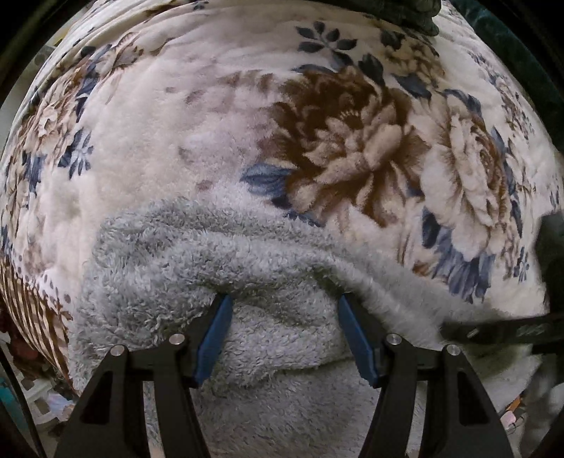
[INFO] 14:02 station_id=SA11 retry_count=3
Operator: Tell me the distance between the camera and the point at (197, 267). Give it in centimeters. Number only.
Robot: 10.2
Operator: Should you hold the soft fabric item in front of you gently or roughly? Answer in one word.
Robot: Gently
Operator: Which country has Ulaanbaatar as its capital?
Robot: Ulaanbaatar is the capital of Mongolia.
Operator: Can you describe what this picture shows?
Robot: My gripper, with blue-tipped fingers, is over a fluffy grey piece of fabric lying on a flower-patterned cloth, with another dark gripper blurred at the right.
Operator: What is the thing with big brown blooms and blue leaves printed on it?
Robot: It is a floral-patterned cloth.
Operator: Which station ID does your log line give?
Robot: Station SA11
